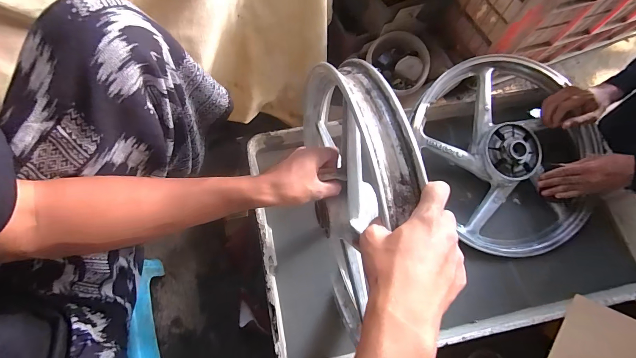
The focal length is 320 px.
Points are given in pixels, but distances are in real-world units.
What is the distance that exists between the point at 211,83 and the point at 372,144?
305mm

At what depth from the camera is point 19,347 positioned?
345mm

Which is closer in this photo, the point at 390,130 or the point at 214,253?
the point at 390,130

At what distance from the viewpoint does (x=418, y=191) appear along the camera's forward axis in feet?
1.019

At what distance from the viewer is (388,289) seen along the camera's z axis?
0.764 feet

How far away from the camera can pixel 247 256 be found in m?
0.711

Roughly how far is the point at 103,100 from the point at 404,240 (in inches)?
12.68

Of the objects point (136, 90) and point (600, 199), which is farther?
point (600, 199)

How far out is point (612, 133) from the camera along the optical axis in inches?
31.10

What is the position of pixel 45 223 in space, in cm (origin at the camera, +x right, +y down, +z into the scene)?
(-27.0, 4.4, 31.3)

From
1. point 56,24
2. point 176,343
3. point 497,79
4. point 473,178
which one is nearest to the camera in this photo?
point 56,24

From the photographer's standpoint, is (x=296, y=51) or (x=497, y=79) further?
(x=497, y=79)

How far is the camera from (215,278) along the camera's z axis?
0.704 m

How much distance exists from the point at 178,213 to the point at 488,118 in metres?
0.666

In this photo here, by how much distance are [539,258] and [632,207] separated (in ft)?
0.758

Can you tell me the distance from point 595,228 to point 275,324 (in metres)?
0.794

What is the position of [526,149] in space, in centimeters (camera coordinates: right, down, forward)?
(44.8, -6.2, 68.0)

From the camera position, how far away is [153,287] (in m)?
0.689

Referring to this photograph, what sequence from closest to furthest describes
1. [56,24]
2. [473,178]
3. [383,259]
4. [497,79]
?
1. [383,259]
2. [56,24]
3. [473,178]
4. [497,79]

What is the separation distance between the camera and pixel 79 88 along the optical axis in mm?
308

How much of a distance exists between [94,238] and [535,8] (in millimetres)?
846

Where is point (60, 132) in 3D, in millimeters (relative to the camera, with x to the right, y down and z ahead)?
(-263, -48, 323)

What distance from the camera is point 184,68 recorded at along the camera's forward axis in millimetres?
436
